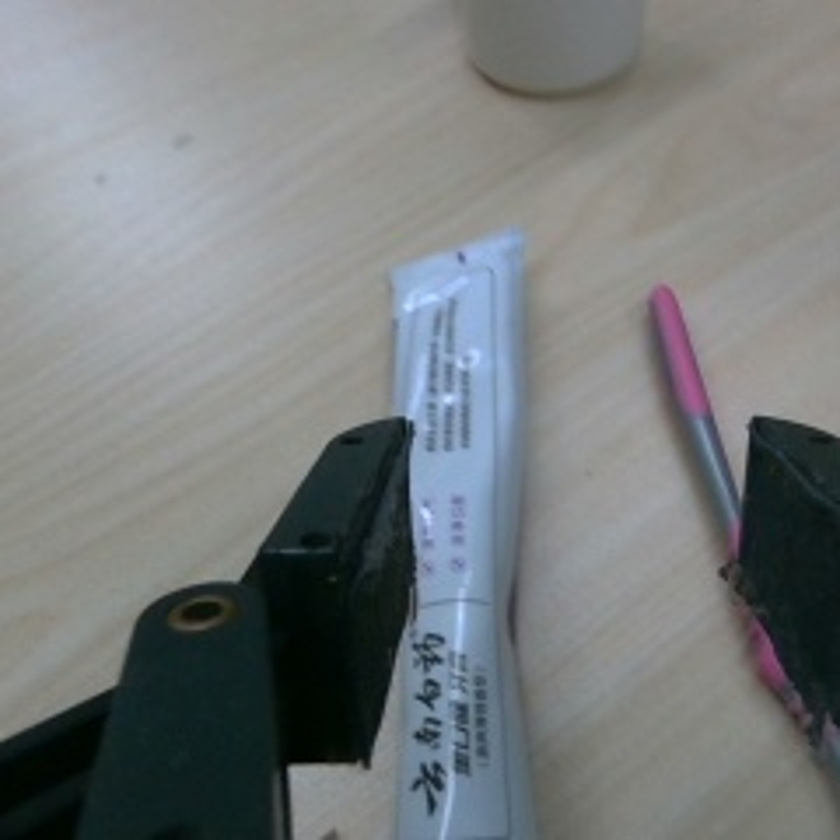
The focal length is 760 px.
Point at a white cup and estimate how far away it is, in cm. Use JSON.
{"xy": [547, 43], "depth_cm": 26.6}
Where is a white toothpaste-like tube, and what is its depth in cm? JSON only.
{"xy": [463, 796], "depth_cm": 13.1}
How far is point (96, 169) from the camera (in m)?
0.274
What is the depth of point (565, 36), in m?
0.261
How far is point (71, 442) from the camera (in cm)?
21.0
